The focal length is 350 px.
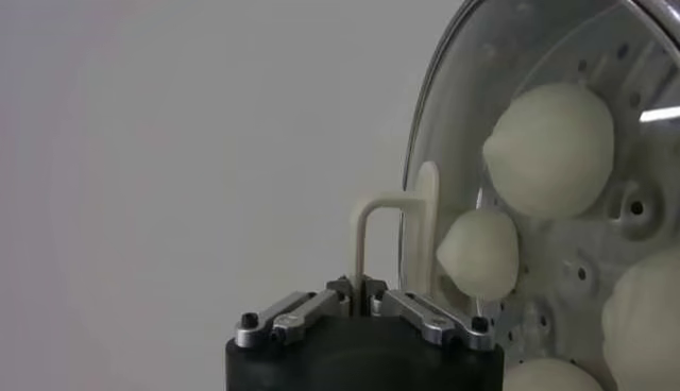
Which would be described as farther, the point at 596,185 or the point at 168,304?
the point at 168,304

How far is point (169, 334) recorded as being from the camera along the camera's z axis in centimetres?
51.1

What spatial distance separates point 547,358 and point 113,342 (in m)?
0.557

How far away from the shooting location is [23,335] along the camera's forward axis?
1.621 feet

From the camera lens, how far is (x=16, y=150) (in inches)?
19.12

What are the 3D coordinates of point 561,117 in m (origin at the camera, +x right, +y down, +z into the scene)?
(0.114, -0.041, 0.179)

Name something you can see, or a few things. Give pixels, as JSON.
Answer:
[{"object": "glass", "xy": [595, 48]}]

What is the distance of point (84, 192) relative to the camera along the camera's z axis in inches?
19.45

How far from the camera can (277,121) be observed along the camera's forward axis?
513 millimetres

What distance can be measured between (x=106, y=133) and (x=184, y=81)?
0.133 metres

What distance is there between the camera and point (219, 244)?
0.511 meters

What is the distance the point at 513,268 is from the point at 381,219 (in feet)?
0.933

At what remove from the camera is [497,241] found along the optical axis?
0.837 feet

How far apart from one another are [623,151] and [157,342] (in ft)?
1.910

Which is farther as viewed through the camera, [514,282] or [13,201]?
[13,201]

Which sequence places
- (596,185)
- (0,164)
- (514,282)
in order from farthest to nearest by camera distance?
(0,164) > (514,282) > (596,185)

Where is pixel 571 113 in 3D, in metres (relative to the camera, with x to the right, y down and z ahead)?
(0.118, -0.043, 0.178)

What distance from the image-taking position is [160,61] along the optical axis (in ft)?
1.635
